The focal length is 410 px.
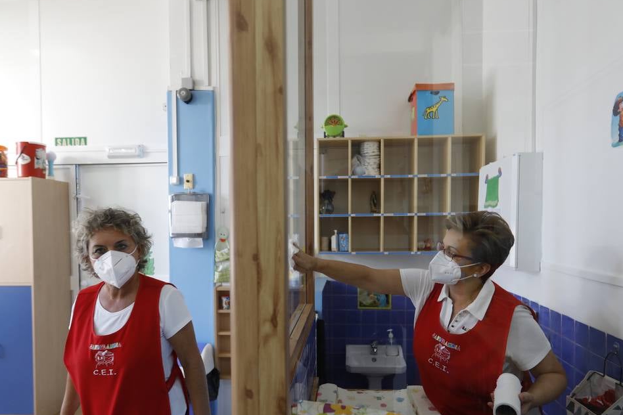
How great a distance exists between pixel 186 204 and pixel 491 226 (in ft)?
7.77

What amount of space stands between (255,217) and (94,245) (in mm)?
1066

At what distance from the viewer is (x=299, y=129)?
1277mm

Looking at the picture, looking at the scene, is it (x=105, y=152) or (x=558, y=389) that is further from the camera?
(x=105, y=152)

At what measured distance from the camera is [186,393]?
5.00 feet

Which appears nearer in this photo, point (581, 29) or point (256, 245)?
point (256, 245)

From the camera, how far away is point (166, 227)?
3.48m

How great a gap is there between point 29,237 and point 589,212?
354 cm

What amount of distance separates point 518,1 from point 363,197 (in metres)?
1.08

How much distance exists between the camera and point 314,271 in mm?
1463

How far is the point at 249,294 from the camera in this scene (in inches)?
29.4

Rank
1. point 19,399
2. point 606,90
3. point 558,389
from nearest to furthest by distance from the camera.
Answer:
1. point 558,389
2. point 606,90
3. point 19,399

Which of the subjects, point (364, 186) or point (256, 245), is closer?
point (256, 245)

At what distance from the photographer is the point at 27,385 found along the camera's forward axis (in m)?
3.07

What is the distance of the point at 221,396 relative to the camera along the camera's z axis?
3.09 meters

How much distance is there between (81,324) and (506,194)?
1.68 metres

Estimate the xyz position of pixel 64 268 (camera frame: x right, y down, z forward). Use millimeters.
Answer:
(-2105, 533, 3440)

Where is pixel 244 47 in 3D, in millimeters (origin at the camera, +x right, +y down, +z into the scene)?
(-122, -291, 766)

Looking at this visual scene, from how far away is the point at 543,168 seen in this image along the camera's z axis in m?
1.68

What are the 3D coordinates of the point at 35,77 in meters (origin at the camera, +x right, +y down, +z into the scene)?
(-2.37, -1.11, 3.59)

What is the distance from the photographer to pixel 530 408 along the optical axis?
1.08 metres

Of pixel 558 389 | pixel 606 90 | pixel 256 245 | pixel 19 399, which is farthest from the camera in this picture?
pixel 19 399

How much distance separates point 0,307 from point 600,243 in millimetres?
3834
